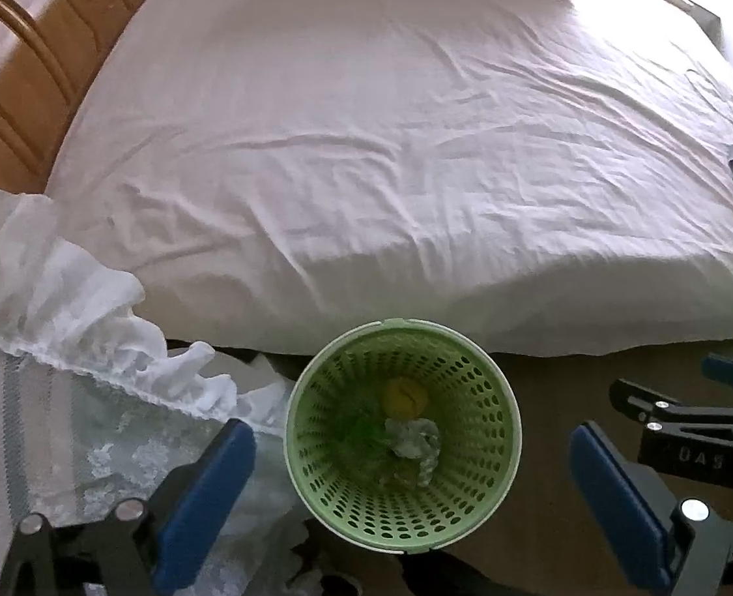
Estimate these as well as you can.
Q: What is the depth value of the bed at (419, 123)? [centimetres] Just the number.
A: 60
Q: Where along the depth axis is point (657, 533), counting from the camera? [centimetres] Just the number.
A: 6
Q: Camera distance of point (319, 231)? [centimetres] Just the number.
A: 53
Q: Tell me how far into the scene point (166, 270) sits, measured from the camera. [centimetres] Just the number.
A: 52
